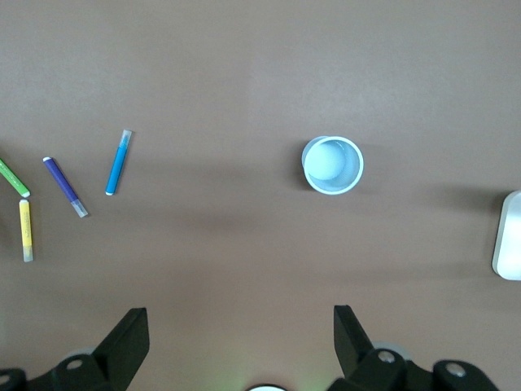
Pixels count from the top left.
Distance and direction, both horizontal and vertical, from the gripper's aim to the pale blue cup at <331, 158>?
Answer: To line the gripper up with the pale blue cup at <331, 158>, it should move 13.9 centimetres to the right and 8.1 centimetres up.
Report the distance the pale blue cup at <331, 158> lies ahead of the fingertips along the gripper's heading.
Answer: The gripper's remaining advance to be level with the pale blue cup at <331, 158> is 41.3 centimetres.
